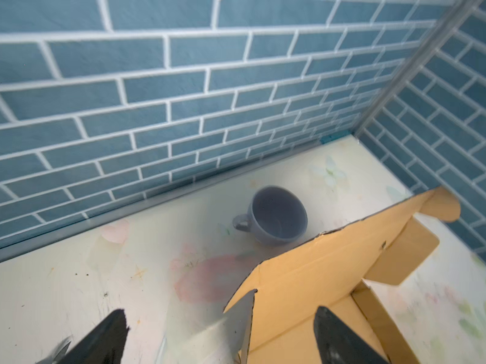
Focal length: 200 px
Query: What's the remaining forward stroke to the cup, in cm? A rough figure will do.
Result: 34
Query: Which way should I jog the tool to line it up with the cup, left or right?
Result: right
